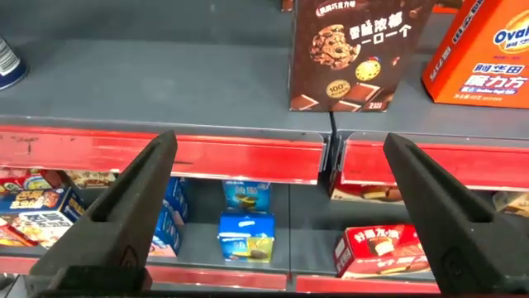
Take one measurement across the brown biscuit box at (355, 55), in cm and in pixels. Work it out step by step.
Physical span ≈ 8.9 cm
Opposite edges: (292, 55), (409, 55)
Apparent span = 409 − 292 = 117 px
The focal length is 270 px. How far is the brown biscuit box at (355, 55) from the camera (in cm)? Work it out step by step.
Depth = focal length × physical span ÷ apparent span = 270 × 8.9 ÷ 117 = 20.5 cm
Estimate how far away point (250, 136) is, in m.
0.234
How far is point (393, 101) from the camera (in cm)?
25.5
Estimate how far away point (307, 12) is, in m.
0.184
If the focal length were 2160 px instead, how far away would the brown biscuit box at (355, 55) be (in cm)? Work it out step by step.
Depth = focal length × physical span ÷ apparent span = 2160 × 8.9 ÷ 117 = 164.3 cm
